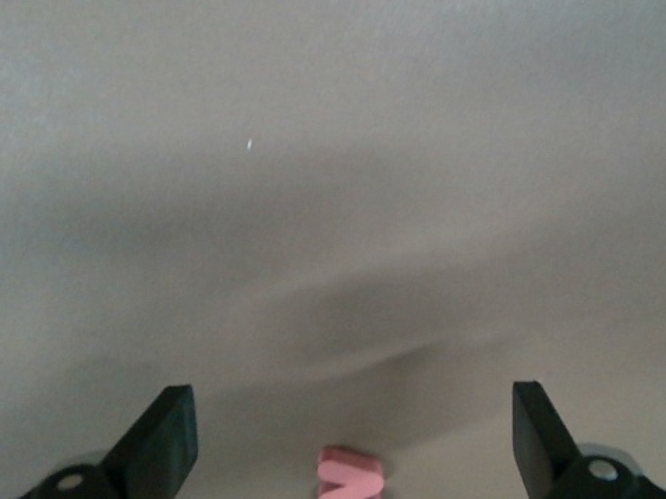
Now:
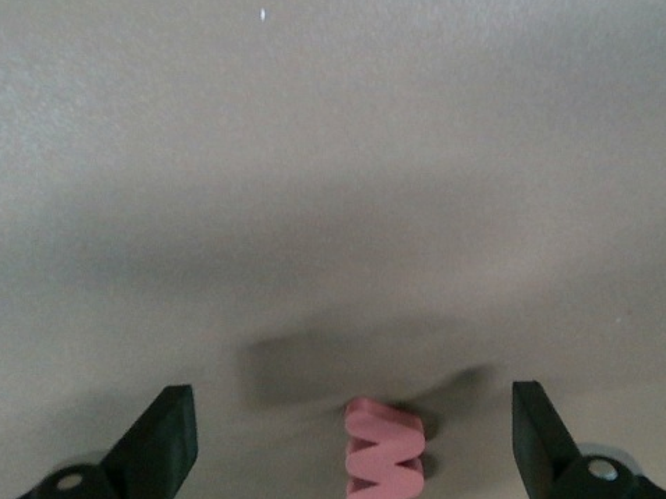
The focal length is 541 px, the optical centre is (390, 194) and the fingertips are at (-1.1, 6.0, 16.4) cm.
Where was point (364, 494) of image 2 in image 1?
out of view
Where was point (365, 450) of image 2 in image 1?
[334, 491]
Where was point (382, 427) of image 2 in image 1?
[348, 471]
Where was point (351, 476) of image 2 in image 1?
out of view
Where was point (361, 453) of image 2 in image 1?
[331, 494]
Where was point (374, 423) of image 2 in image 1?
[341, 468]
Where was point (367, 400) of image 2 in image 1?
[336, 449]
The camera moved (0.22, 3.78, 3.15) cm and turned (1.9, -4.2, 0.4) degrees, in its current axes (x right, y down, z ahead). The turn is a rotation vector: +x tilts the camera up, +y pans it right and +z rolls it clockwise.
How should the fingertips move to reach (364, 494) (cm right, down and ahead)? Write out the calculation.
In image 1: out of view, so can't triangulate
Estimated depth: about 16.3 cm
Right of the camera = (x - centre x) * depth / focal length = (364 - 390) * 16.3 / 541 = -0.8 cm
Down from the camera = (y - centre y) * depth / focal length = (494 - 194) * 16.3 / 541 = 9.0 cm
From the fingertips = (right, down, depth) - fingertips = (-0.8, 9.0, 16.3) - (-1.1, 6.0, 16.4) = (0.3, 3.0, -0.1) cm
Is that point where the fingertips would close? no
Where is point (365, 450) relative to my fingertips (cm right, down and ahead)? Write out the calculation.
In image 1: (334, 491)
Lens distortion: small
With the camera's turn undone = (334, 491) rotated by (-1.9, 4.2, -0.4) degrees = (375, 514)
Parallax in y = 514 - 450 = 64 px
Pixels from centre = 514 - 194 = 320 px
Depth = (focal length * move down - pixels from centre * move ahead) / parallax = (541 * 3.78 - 320 * 3.15) / 64 = (2044.98 - 1008) / 64 = 1036.98 / 64 = 16.2 cm
Right of the camera = (x - centre x) * depth / focal length = (365 - 390) * 16.2 / 541 = -0.7 cm
Down from the camera = (y - centre y) * depth / focal length = (450 - 194) * 16.2 / 541 = 7.7 cm
From the fingertips = (right, down, depth) - fingertips = (-0.7, 7.7, 16.2) - (-1.1, 6.0, 16.4) = (0.4, 1.7, -0.2) cm
Is that point where the fingertips would close? maybe
